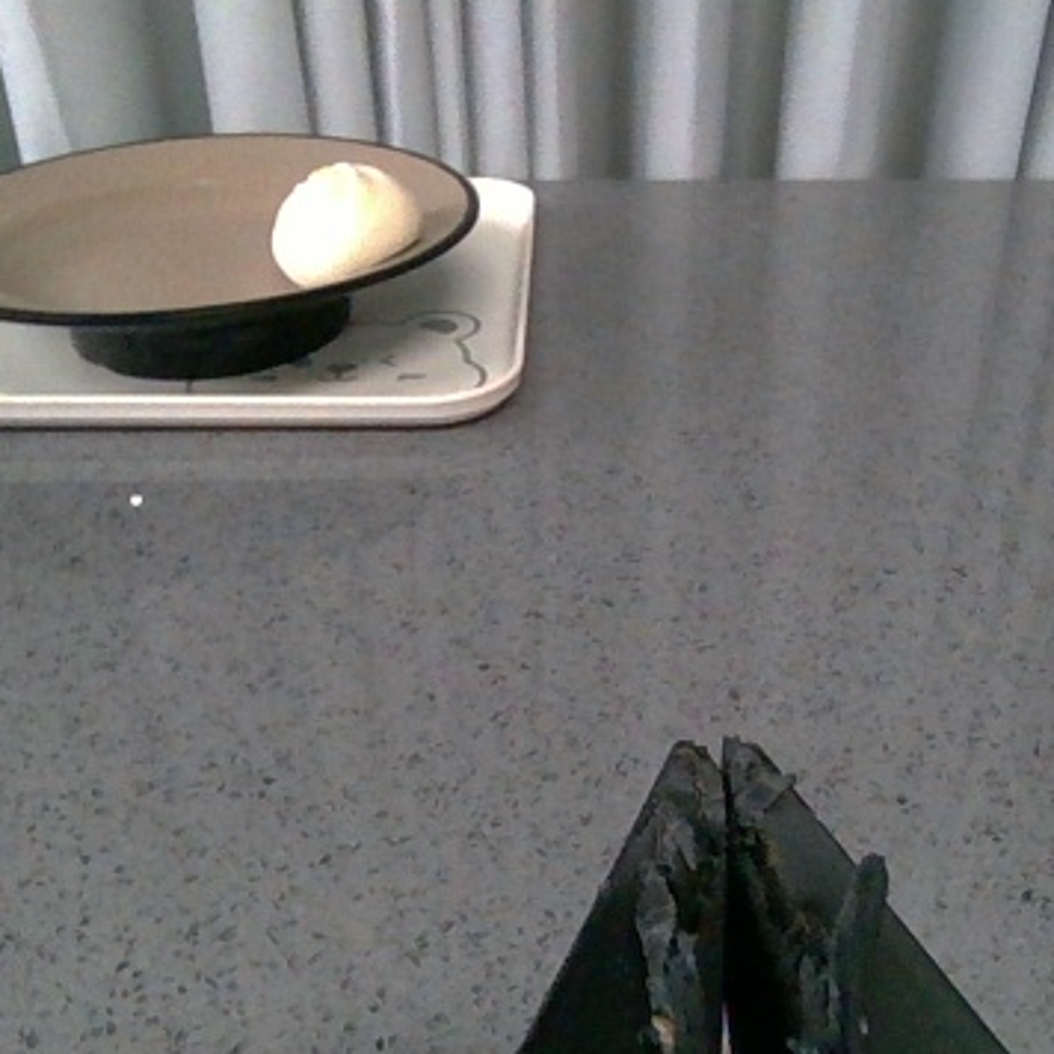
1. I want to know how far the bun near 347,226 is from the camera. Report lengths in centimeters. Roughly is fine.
The camera is separated from the bun near 347,226 by 45 centimeters.
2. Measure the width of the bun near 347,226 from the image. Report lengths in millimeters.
The true width of the bun near 347,226 is 58 millimeters.
